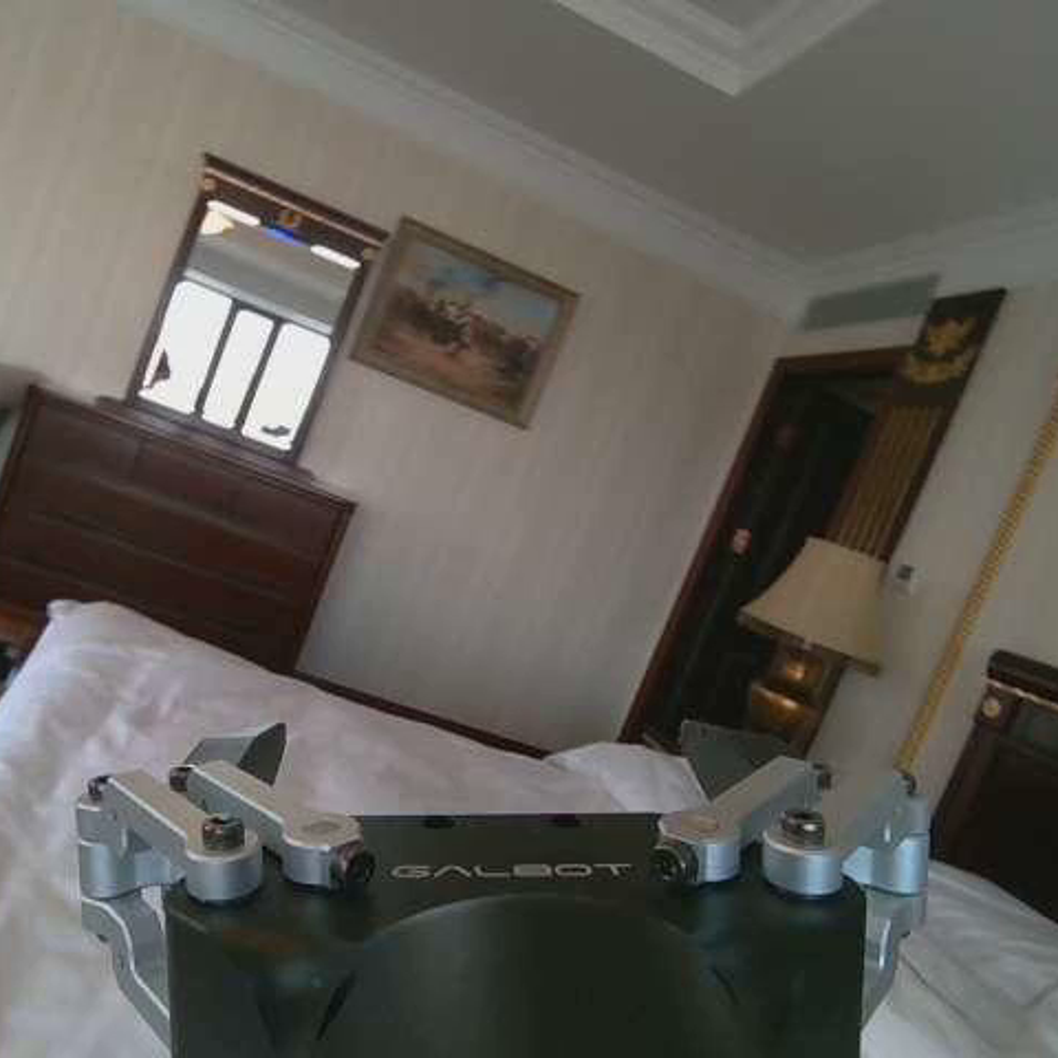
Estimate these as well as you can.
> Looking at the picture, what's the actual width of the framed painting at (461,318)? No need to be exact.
It's about 0.8 metres across.
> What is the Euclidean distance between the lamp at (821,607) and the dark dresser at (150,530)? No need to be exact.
It's about 2.1 metres.
